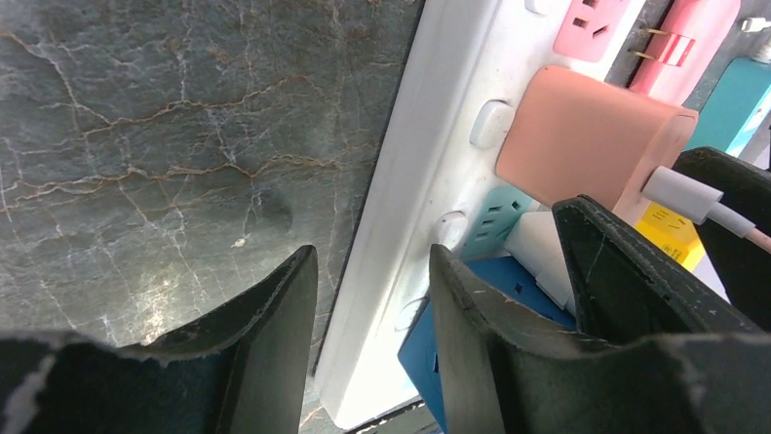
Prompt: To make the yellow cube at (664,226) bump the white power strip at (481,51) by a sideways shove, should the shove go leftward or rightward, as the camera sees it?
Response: leftward

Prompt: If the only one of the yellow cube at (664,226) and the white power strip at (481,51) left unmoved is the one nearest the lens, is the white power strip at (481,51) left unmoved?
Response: yes

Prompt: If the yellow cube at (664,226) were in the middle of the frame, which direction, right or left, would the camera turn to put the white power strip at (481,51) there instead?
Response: left

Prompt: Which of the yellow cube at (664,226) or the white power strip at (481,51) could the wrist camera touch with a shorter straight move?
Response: the white power strip

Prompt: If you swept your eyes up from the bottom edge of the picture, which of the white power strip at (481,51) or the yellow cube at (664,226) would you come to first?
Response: the yellow cube

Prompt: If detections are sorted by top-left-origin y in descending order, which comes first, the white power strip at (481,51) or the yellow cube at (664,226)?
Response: the yellow cube

